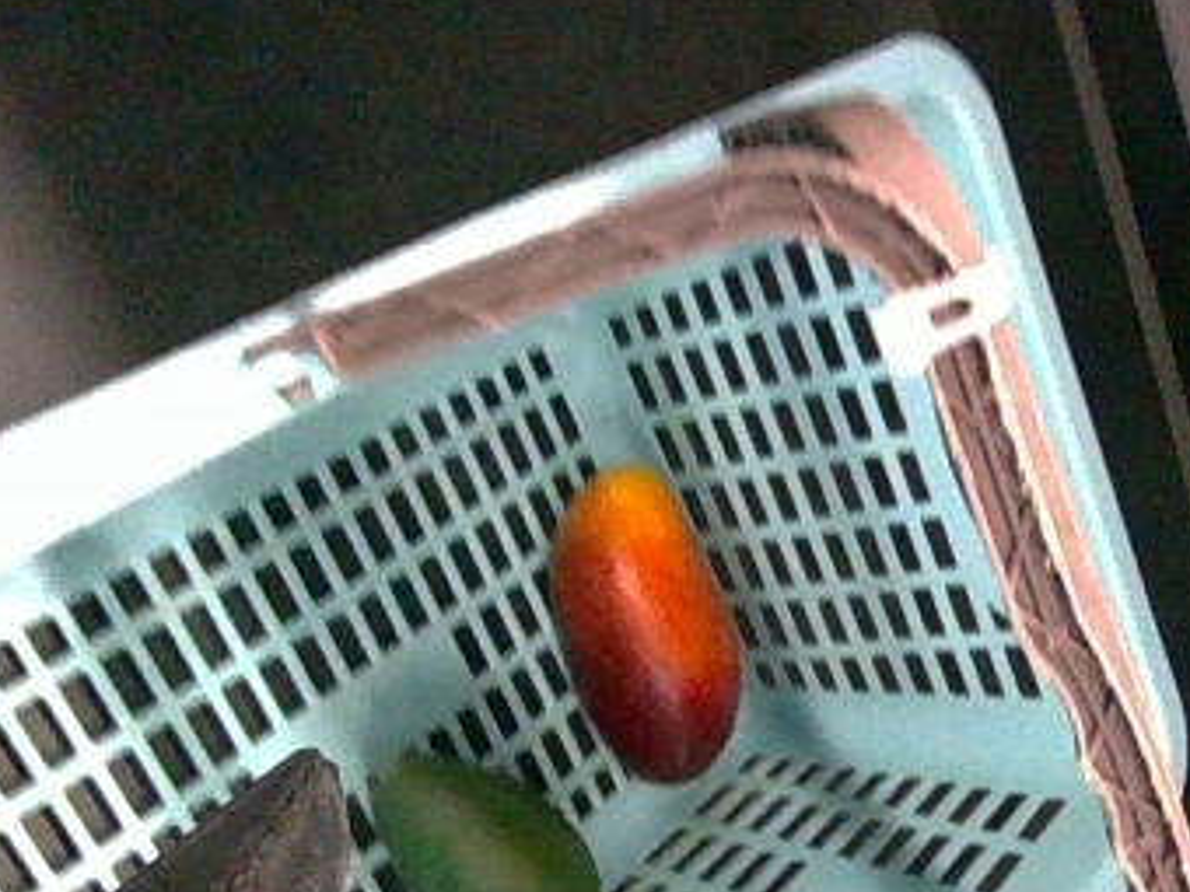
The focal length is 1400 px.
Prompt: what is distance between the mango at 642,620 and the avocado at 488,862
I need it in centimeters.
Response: 10.1cm

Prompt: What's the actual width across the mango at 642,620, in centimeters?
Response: 6.0cm

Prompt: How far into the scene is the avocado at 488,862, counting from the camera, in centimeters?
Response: 45.1cm

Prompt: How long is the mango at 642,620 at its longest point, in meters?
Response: 0.114m

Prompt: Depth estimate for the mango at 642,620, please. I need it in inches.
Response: 19.8in

